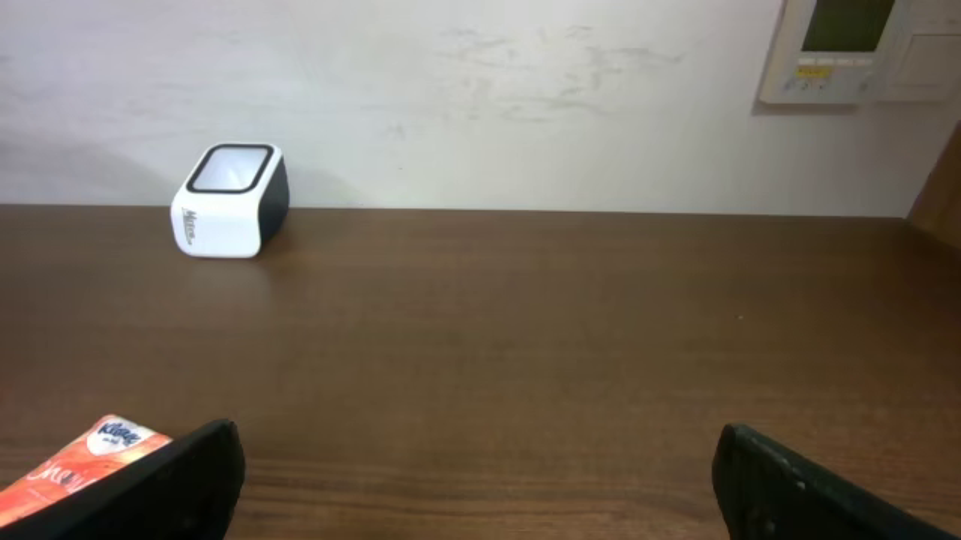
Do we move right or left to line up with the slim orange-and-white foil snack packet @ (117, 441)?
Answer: Easy: left.
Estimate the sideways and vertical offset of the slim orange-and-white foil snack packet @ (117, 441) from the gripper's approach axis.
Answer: Shift 19.9 centimeters to the left and 12.7 centimeters down.
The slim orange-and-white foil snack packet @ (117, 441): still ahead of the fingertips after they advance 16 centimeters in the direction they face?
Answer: No.
